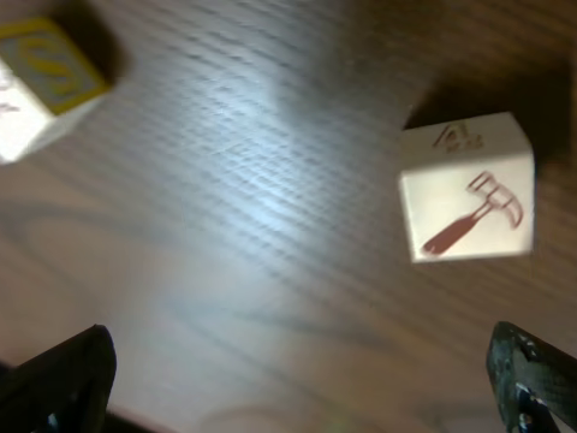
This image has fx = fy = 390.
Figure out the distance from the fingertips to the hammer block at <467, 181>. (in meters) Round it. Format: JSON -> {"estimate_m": 0.06}
